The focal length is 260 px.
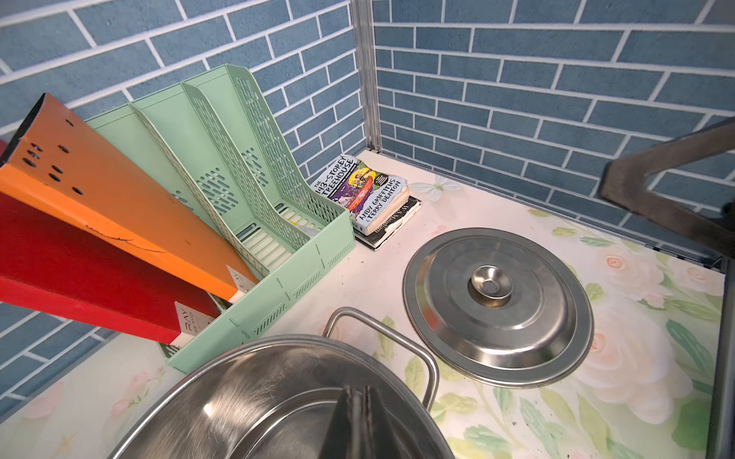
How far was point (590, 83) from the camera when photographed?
0.40 metres

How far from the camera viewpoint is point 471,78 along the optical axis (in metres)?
0.50

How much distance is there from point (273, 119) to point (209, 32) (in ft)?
0.49

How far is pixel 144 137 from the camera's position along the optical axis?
0.40 metres

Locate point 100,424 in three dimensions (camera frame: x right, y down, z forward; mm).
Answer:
(-370, 238, 366)

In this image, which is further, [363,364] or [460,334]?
[460,334]

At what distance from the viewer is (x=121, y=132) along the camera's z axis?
0.38 metres

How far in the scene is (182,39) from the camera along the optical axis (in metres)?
0.39

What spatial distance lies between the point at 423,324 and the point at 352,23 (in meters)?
0.62

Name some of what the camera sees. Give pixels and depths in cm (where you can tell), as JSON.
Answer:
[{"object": "flat steel lid", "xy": [516, 337], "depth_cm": 34.9}, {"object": "flowered table", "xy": [357, 279], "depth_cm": 45.8}, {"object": "spoon", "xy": [360, 433]}, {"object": "green file rack", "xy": [302, 258], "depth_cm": 41.1}, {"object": "stockpot", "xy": [238, 397], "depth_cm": 25.4}, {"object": "red folder", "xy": [80, 271], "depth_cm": 27.0}]

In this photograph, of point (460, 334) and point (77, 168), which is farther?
point (460, 334)

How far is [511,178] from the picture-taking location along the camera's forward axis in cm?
57.0

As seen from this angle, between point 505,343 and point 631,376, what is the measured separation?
147 mm

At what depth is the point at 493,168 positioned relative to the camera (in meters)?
0.58

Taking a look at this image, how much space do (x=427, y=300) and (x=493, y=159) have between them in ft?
1.20

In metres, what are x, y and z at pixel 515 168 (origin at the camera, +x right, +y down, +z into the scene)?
(0.336, -0.156, 0.550)

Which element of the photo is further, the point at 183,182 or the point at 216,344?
the point at 183,182

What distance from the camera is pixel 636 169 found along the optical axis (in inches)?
4.18
